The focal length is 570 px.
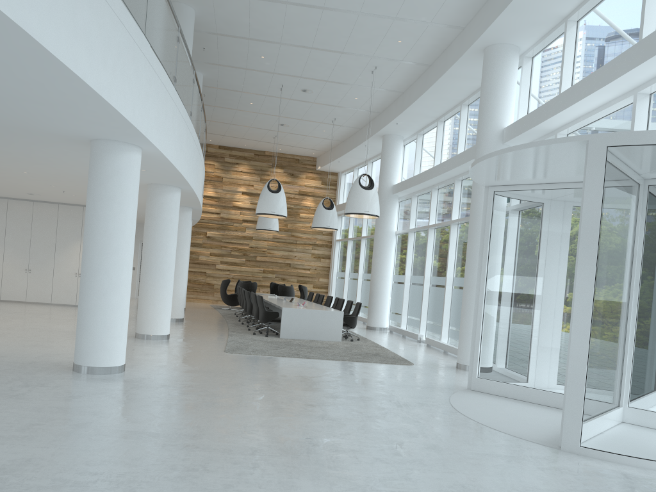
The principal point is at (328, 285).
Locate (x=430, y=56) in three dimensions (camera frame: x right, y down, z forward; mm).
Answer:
(2323, -5167, 12837)

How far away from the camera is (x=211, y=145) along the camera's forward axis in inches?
940

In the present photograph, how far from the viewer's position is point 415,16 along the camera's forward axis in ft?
36.0

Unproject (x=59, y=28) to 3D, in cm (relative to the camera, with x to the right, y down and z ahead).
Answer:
(-214, -204, 451)

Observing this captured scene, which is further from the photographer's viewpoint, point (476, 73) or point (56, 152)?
point (476, 73)

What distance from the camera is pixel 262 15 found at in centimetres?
1147

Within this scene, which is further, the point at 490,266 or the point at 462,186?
the point at 462,186

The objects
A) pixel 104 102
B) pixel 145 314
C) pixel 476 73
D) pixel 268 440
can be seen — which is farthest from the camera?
pixel 476 73

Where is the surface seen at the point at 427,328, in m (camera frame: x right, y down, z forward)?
(2.73, 1.20, 15.58)

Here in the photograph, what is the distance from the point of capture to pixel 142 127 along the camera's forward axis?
6923 mm

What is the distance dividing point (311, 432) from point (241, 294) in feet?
42.1

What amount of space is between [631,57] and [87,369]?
25.6 ft

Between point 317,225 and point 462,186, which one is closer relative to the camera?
point 462,186

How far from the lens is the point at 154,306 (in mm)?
11284

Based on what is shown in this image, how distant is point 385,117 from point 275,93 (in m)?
3.33

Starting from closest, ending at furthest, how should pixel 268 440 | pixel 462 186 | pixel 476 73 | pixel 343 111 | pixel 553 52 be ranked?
1. pixel 268 440
2. pixel 553 52
3. pixel 476 73
4. pixel 462 186
5. pixel 343 111

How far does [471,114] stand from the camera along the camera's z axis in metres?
13.8

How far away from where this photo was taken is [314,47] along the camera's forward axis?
42.2ft

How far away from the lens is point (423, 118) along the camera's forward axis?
15.7 metres

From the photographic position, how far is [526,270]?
823 cm

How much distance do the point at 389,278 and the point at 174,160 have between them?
10104mm

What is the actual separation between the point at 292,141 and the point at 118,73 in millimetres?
16599

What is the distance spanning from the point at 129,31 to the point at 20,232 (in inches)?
509
